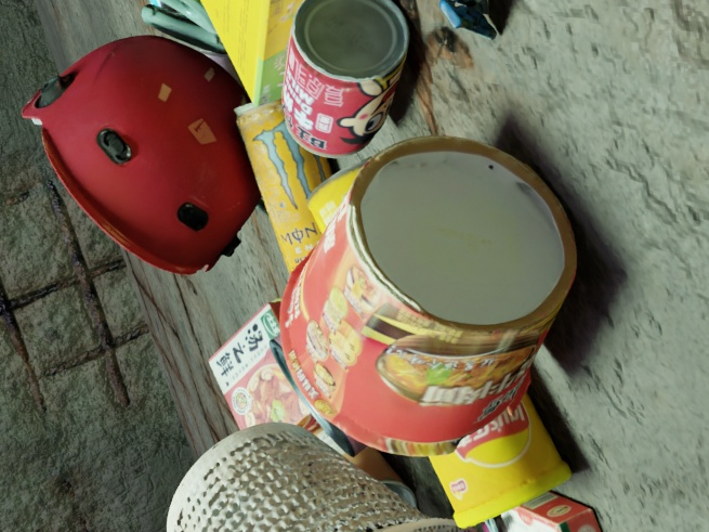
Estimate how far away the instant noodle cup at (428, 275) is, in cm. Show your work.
Edge pixels: (521, 162), (345, 435)
Real size across the line of sight: about 16.1 cm
Apparent size = sqrt((521 - 345)^2 + (435 - 162)^2) = 325 px
Focal length: about 990 px
Distance = focal length * real size / apparent size = 990 * 16.1 / 325 = 49.0 cm
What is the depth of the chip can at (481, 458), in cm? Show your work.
Edge pixels: (357, 167), (516, 506)
Real size across the line of sight: about 22.2 cm
Apparent size = sqrt((516 - 357)^2 + (506 - 167)^2) = 374 px
Distance = focal length * real size / apparent size = 990 * 22.2 / 374 = 58.8 cm
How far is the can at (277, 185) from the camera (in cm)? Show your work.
Edge pixels: (241, 106), (293, 270)
Real size across the line of sight: about 13.3 cm
Apparent size = sqrt((293 - 241)^2 + (270 - 106)^2) = 172 px
Distance = focal length * real size / apparent size = 990 * 13.3 / 172 = 76.6 cm
